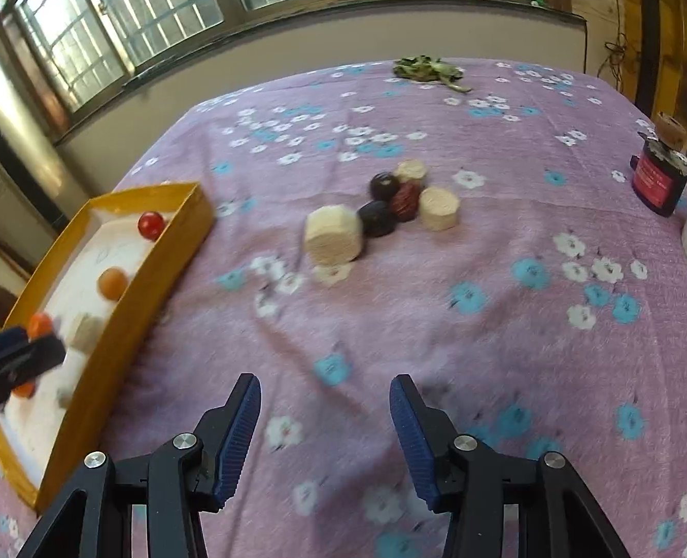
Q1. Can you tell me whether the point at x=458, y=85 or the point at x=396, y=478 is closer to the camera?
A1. the point at x=396, y=478

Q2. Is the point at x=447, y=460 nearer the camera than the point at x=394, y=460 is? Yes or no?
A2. yes

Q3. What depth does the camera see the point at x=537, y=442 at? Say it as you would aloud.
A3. twelve centimetres

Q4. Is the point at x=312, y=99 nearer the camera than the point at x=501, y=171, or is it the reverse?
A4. the point at x=501, y=171

